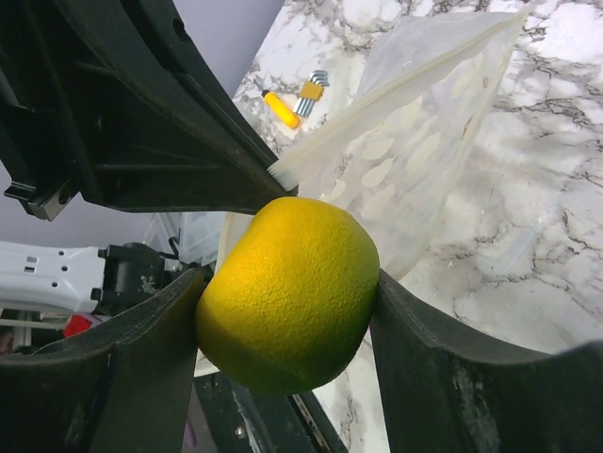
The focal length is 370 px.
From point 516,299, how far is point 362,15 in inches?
14.28

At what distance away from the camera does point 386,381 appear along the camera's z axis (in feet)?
0.371

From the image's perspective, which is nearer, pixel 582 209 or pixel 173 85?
pixel 173 85

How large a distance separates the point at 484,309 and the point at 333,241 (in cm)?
18.9

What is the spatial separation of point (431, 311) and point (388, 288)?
2.2cm

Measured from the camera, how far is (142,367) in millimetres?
83

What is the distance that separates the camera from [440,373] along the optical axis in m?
0.068

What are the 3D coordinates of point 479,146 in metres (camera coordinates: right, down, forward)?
(0.138, -0.065, 0.291)

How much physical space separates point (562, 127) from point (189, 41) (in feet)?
0.814

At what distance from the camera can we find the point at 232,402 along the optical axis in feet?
1.380

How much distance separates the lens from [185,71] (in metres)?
0.133

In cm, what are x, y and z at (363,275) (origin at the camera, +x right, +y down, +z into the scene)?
(1.9, 1.5, 12.0)

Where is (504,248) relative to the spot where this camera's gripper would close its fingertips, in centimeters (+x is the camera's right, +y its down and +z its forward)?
(14.7, -0.5, 11.0)

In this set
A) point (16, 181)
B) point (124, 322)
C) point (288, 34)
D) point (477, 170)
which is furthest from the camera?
point (288, 34)

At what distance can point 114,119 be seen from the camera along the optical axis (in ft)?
0.447

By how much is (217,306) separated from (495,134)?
0.263 meters

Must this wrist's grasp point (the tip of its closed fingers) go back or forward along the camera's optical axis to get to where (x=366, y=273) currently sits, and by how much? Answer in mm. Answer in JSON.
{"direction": "back", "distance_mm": 27}

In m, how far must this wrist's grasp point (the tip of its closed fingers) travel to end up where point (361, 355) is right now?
0.201

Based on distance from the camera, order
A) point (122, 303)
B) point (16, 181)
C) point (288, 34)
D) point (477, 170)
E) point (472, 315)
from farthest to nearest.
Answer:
point (288, 34) > point (122, 303) > point (477, 170) > point (472, 315) > point (16, 181)

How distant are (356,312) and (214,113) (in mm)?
89

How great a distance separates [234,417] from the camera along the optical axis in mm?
413

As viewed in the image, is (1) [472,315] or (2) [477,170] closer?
(1) [472,315]

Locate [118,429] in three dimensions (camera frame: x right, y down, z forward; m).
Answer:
(-0.037, 0.040, 0.072)

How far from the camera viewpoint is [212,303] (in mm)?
114

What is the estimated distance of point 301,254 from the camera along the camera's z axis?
0.376 feet

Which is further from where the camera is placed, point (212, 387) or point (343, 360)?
point (212, 387)

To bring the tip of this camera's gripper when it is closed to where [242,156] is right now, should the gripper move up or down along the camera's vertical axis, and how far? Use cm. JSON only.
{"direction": "up", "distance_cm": 4.8}
